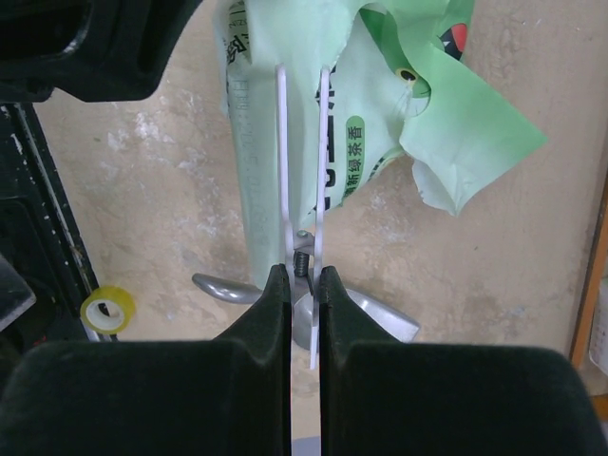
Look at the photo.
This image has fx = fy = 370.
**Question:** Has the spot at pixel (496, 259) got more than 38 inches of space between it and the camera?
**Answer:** nope

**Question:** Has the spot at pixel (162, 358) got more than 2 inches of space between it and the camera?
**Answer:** nope

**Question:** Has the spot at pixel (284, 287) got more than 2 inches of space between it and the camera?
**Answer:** yep

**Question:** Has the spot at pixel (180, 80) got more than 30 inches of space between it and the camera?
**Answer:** nope

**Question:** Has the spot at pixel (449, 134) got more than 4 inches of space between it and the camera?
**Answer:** yep

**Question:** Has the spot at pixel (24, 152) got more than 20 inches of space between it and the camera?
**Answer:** nope

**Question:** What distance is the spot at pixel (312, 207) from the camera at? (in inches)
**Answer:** 6.0 inches

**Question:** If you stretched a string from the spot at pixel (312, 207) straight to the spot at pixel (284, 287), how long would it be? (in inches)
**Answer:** 1.8 inches

